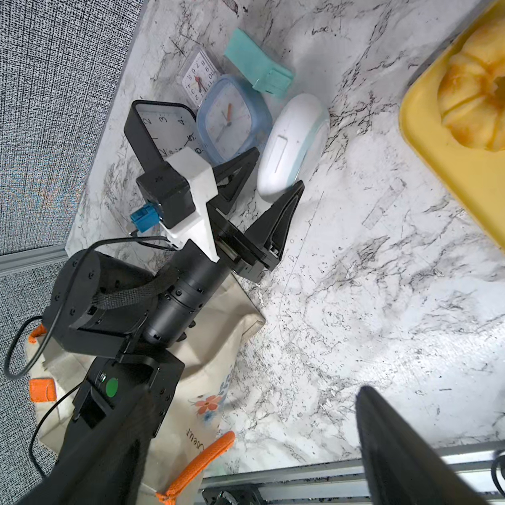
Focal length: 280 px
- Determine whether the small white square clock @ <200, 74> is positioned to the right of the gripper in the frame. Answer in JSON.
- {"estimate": false}
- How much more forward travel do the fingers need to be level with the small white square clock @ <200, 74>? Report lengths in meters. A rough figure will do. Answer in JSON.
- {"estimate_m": 0.39}
